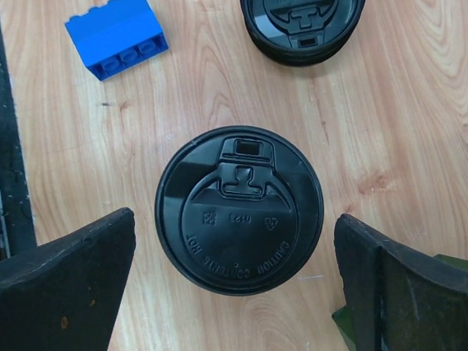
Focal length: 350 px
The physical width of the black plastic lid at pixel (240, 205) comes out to 8.4 cm.
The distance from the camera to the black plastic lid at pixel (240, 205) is 17.8 cm.
